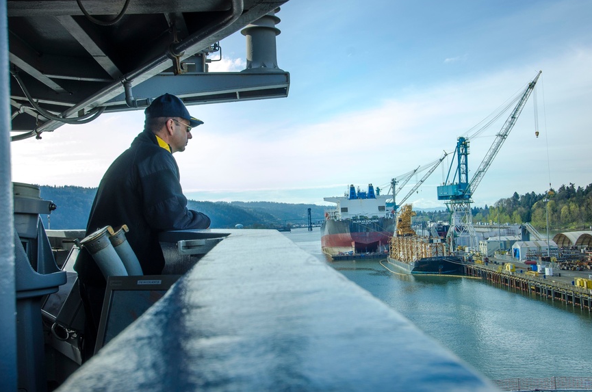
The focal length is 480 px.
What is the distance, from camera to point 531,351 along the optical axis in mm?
16812

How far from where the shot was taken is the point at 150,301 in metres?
1.96

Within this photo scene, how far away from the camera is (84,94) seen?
14.6 ft

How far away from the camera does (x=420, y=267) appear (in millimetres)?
34596

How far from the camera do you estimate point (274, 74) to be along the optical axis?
4.88 metres

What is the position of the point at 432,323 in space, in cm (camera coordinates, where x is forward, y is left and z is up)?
(2080, -590, -551)

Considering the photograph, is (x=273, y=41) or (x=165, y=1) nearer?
(x=165, y=1)

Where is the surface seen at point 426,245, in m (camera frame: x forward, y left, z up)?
(37.18, -10.15, -3.87)

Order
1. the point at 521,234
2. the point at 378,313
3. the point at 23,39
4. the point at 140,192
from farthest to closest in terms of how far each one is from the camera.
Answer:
the point at 521,234, the point at 23,39, the point at 140,192, the point at 378,313

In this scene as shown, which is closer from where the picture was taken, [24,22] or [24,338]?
[24,338]

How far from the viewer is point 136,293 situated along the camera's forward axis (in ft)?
6.42

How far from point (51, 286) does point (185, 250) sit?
546 millimetres

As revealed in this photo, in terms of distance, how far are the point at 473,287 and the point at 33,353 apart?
99.2 feet

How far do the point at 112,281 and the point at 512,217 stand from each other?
81.7m

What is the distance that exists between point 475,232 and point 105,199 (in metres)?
51.1

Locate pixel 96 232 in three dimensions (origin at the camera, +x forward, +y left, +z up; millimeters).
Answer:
(2018, 830, -153)

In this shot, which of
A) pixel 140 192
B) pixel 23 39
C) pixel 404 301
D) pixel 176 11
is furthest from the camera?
pixel 404 301

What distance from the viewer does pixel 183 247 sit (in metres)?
2.14

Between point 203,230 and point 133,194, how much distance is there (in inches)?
15.6

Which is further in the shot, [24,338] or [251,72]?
[251,72]

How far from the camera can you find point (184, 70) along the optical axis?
386 cm

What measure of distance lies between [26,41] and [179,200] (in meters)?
2.12

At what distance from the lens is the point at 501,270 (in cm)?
3040
